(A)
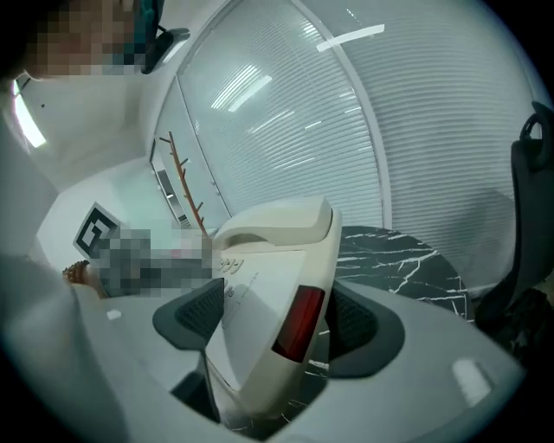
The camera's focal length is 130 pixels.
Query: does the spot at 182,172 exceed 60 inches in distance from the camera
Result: no
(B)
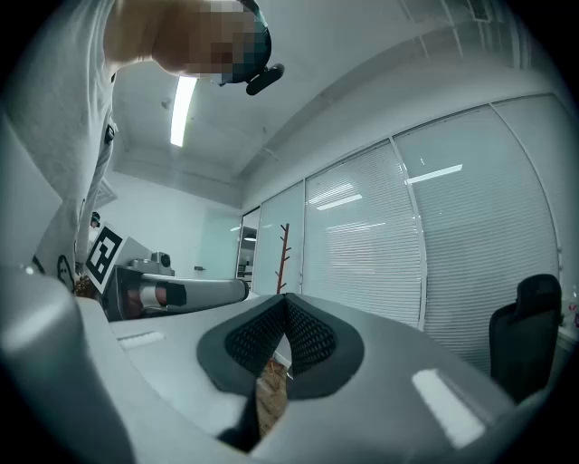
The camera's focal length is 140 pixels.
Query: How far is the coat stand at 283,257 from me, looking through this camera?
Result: Around 58.0 inches.
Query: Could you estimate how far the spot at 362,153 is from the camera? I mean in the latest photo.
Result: 49.4 inches.
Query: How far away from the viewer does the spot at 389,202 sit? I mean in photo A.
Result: Roughly 18.1 inches from the viewpoint.
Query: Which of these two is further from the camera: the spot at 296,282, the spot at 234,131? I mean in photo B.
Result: Looks like the spot at 234,131.
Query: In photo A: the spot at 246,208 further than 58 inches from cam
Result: no
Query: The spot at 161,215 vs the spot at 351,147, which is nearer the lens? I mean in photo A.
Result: The spot at 351,147 is closest.
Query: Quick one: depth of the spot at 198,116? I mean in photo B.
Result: Looks like 71.6 inches.
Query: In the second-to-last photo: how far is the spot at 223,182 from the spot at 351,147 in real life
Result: approx 33.6 inches
